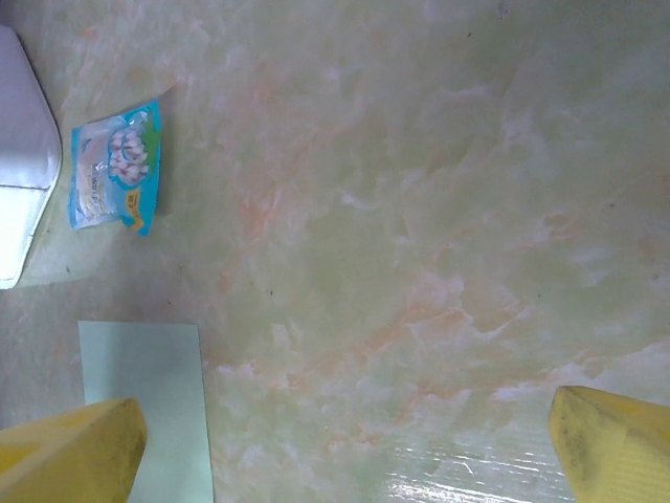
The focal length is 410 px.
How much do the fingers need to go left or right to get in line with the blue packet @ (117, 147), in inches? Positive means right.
-6.5

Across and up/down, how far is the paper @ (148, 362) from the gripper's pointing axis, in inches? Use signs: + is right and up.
(-6.0, -5.6)

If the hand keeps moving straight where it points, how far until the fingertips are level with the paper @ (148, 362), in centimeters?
18.6

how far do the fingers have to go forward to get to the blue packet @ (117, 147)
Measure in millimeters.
235

